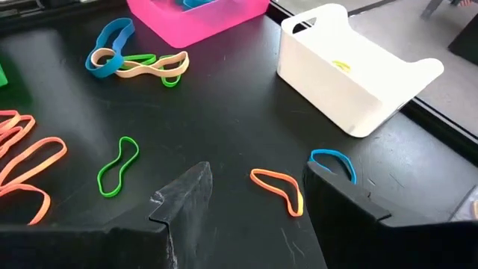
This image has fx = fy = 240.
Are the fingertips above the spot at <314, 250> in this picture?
yes
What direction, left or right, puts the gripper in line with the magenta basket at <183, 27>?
left
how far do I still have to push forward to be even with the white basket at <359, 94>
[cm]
about 18.8 cm
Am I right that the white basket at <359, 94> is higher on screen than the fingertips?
yes
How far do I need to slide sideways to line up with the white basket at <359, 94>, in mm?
133 mm to the right
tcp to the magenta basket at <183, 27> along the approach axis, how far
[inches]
about 13.0 in
